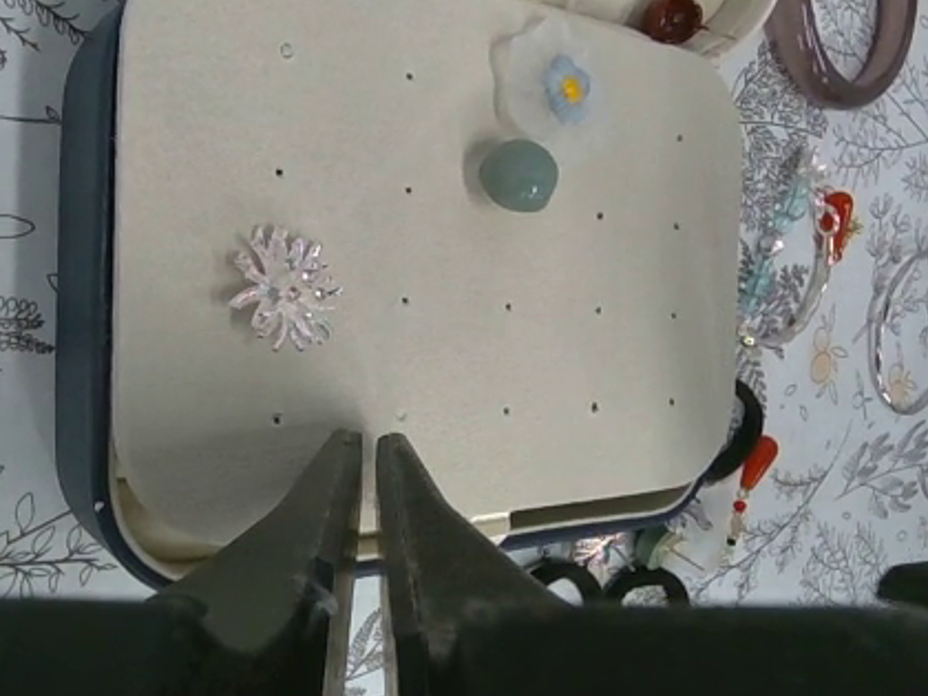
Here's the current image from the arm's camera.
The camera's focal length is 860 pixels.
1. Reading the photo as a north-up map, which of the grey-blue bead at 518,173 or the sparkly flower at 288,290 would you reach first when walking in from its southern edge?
The sparkly flower.
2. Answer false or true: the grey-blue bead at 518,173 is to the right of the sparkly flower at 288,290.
True.
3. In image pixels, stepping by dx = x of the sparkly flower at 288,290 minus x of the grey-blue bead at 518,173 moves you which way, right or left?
Left.
